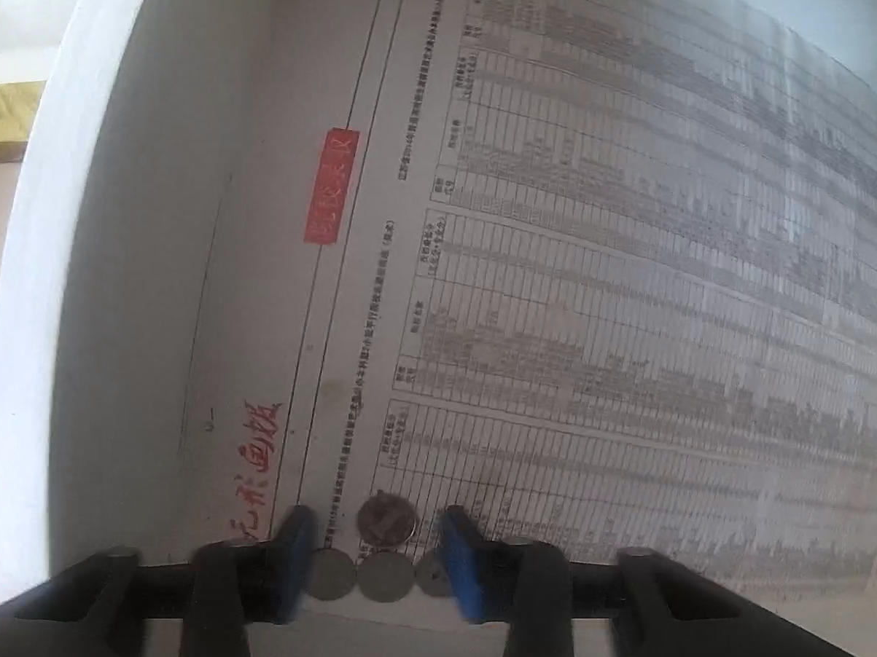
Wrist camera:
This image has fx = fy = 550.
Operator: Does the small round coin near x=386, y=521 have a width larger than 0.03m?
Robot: No
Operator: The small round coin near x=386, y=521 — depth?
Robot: ~0.17m
